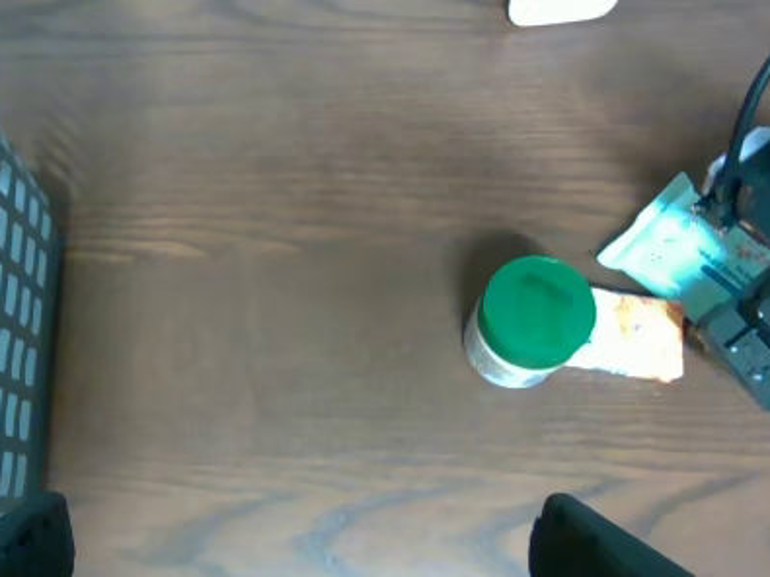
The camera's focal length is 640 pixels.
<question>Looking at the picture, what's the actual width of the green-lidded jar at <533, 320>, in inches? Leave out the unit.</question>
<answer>2.4</answer>
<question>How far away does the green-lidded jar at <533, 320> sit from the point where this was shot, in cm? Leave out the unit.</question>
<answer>36.7</answer>
